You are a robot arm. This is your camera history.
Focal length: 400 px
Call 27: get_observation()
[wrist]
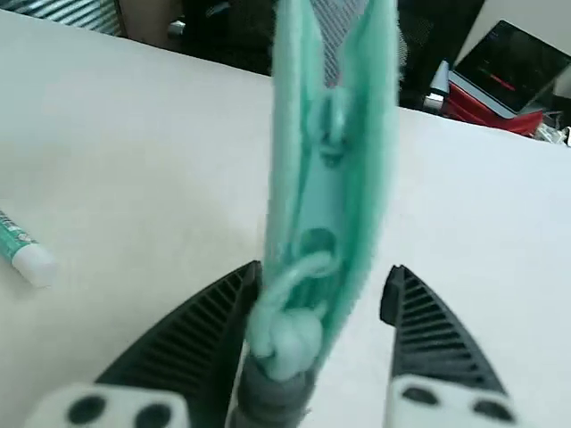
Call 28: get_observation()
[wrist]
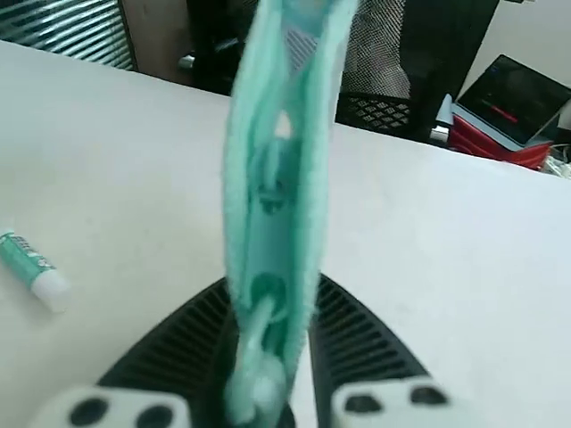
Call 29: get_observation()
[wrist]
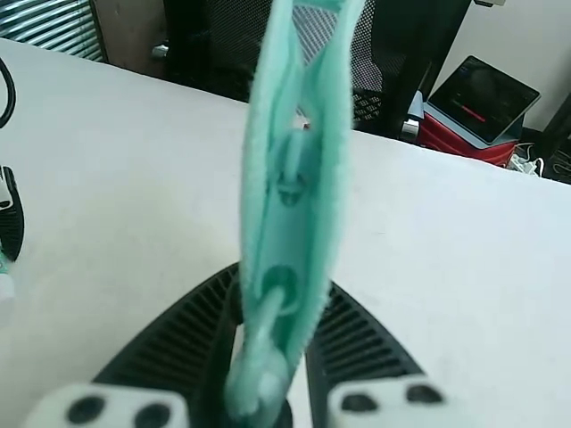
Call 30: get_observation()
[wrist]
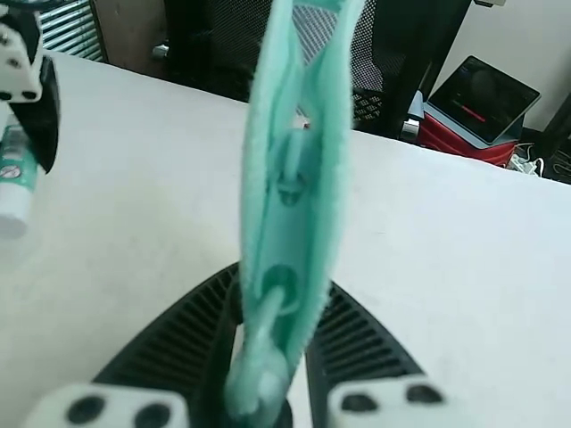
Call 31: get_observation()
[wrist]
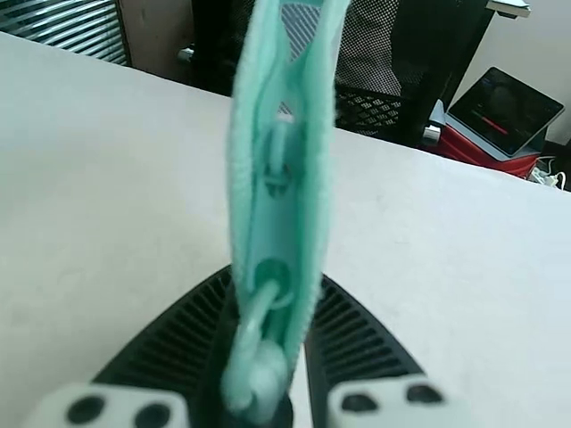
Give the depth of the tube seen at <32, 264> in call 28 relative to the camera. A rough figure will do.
269 mm
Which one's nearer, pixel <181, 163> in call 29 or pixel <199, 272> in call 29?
Pixel <199, 272> in call 29
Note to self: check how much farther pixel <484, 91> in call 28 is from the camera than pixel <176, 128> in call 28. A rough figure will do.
874 mm
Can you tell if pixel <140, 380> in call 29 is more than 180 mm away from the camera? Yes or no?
No
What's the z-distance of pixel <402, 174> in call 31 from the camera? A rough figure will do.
398 mm
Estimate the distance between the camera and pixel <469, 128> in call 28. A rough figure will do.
1290 mm
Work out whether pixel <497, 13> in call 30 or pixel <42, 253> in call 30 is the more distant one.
Pixel <497, 13> in call 30
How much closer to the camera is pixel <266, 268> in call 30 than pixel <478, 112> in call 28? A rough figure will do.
1247 mm
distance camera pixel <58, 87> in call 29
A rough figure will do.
429 mm
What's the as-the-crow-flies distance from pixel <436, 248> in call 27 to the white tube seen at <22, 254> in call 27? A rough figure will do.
313 mm
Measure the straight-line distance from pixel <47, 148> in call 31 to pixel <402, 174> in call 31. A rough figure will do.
318 mm
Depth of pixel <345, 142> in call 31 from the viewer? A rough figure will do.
417 mm
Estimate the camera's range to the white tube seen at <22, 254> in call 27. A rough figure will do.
264 mm
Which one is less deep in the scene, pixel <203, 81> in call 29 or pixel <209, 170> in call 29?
Pixel <209, 170> in call 29
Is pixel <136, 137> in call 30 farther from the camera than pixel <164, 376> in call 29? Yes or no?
Yes
